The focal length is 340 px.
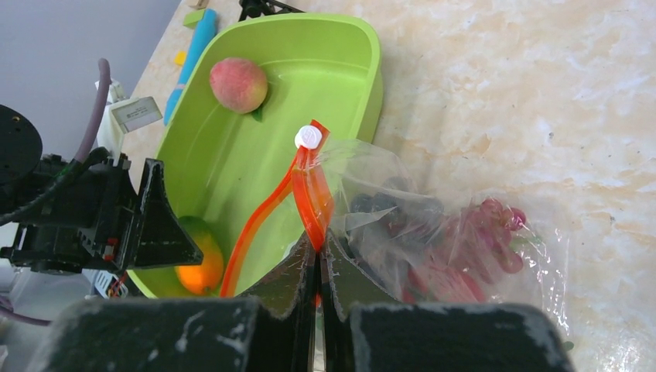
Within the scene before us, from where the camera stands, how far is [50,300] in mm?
610

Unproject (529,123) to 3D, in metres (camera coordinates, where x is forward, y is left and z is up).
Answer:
(0.308, -0.187, 0.060)

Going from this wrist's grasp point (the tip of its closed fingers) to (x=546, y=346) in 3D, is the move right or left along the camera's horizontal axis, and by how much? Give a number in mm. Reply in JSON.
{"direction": "right", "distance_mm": 24}

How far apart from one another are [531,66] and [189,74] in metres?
0.49

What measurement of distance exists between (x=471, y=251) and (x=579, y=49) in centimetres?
21.3

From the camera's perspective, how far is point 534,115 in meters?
0.31

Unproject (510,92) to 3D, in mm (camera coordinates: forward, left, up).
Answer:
(324, -178, 94)

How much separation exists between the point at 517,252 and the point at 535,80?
0.17 meters

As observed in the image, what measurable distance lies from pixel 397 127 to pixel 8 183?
1.087 ft

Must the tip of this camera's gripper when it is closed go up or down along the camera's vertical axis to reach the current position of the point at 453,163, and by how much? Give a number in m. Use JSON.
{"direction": "up", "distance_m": 0.046}

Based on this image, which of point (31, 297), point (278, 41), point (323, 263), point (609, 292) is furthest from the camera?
point (31, 297)

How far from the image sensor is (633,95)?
276 mm

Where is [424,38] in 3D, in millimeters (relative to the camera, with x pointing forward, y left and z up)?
(388, -112, 175)

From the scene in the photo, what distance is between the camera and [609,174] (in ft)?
0.88

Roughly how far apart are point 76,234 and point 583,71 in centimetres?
47.3

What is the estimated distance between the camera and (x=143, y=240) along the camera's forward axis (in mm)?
304

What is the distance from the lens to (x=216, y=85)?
1.430 ft

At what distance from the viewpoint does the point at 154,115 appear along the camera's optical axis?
0.33m

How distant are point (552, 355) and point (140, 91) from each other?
0.79 meters

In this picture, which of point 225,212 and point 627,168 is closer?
point 627,168

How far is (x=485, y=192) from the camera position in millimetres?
309

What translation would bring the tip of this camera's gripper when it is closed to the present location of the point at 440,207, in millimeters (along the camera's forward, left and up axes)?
(174, -113, 2)

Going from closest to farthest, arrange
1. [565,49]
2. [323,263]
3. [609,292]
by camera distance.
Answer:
[323,263], [609,292], [565,49]

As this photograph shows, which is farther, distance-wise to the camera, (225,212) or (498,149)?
(225,212)

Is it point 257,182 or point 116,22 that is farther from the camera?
point 116,22

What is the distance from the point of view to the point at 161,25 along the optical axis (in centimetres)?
73.5

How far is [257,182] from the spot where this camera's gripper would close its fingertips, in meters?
0.31
